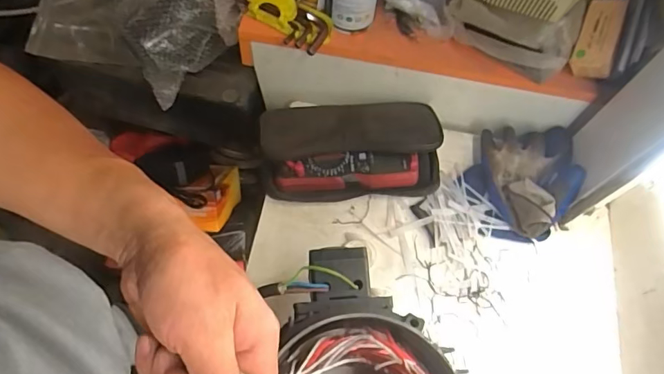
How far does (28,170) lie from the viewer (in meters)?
0.274

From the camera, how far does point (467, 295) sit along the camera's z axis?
574mm

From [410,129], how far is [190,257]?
0.410 meters

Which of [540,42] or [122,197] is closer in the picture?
[122,197]

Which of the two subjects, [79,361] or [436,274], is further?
[436,274]

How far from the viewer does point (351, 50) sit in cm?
60.2

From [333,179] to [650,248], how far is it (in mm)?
383

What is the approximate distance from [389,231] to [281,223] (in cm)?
14.3

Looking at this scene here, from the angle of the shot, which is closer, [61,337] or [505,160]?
[61,337]

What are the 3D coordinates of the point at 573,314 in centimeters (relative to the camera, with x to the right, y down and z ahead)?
(30.5, 16.0, 58.0)

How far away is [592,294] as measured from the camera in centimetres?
59.1

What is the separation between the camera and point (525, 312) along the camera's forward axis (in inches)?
22.62

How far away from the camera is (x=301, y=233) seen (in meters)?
0.604

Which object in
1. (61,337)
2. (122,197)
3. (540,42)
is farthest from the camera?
(540,42)

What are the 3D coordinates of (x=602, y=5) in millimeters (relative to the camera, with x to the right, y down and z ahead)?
(326, -218, 554)

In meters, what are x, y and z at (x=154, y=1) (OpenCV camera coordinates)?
(-0.236, -0.246, 0.610)

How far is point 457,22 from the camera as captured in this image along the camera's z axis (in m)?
0.570

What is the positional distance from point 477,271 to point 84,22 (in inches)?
26.68

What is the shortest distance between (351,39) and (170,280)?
455mm

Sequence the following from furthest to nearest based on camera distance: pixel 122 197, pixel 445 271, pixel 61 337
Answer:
pixel 445 271 → pixel 61 337 → pixel 122 197

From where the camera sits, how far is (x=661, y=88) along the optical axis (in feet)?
1.618

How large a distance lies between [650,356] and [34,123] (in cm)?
61.8

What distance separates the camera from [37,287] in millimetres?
365
